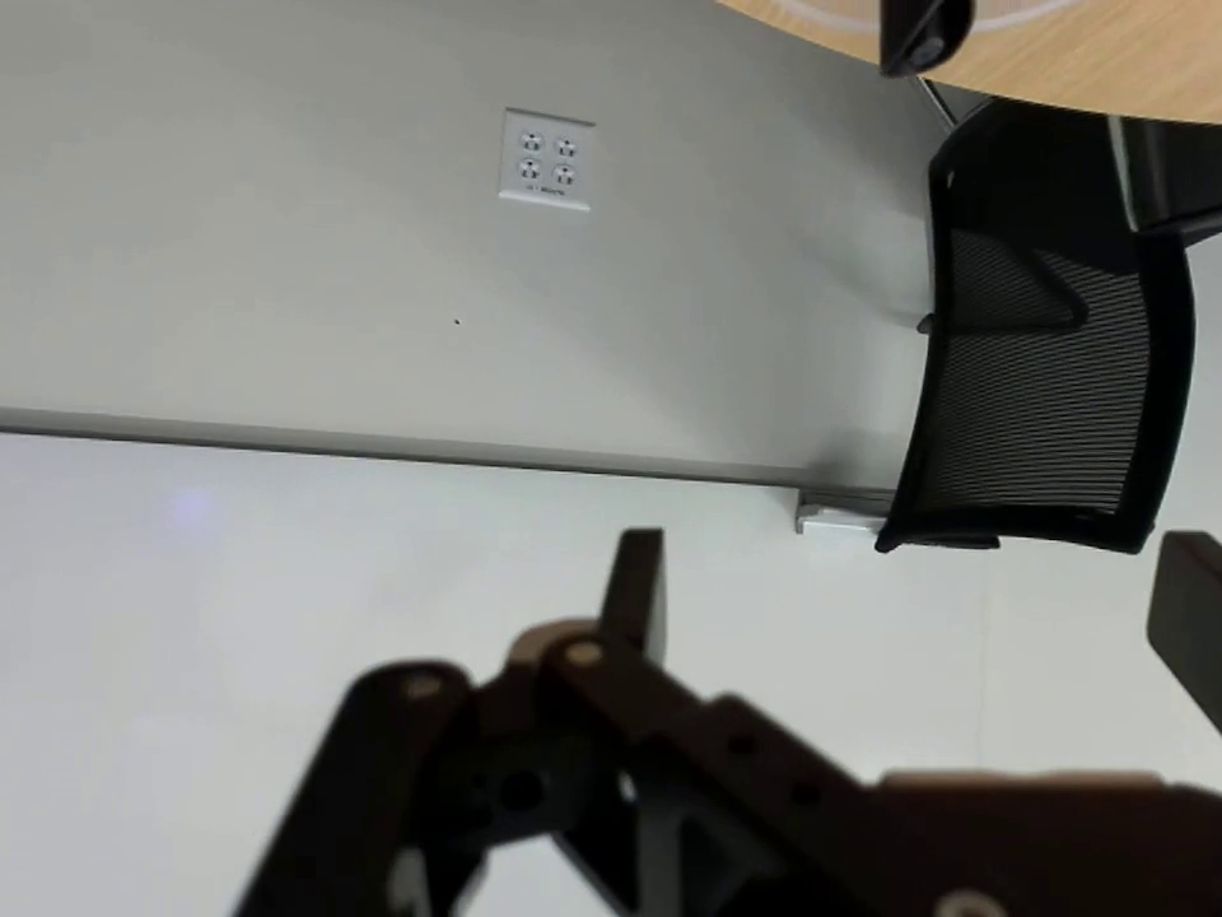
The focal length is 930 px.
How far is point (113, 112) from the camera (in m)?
1.08
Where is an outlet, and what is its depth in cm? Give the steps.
Location: (545, 142)
Edge pixels: (502, 156), (592, 163)
Span in pixels = sqrt((592 - 502)**2 + (163 - 156)**2) = 90 px
Real span ~ 11.8 cm
Depth = focal length * real span / span in pixels = 930 * 11.8 / 90 = 121.9 cm
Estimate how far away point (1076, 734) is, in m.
1.43
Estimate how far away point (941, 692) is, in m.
1.36
